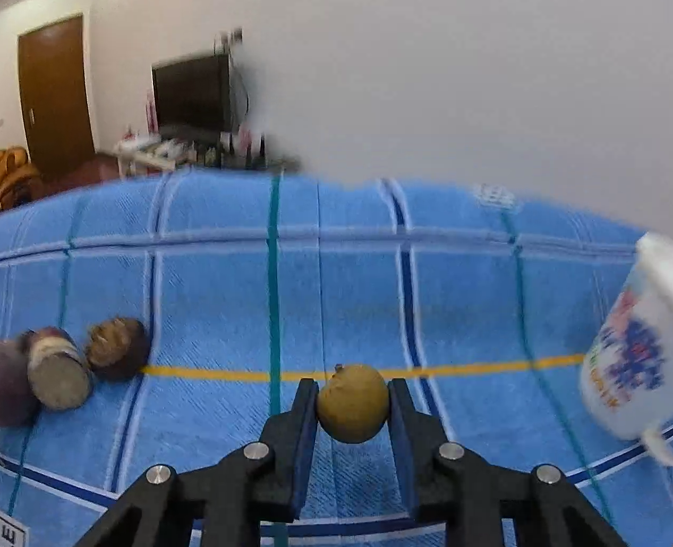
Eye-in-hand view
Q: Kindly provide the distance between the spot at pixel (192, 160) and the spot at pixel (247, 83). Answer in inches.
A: around 18.6 in
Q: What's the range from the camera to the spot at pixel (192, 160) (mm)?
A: around 1409 mm
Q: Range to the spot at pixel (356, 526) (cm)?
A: around 10.2 cm
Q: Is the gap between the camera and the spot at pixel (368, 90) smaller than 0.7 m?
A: no
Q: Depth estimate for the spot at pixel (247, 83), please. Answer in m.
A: around 1.387 m
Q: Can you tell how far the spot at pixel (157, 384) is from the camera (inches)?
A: around 5.9 in
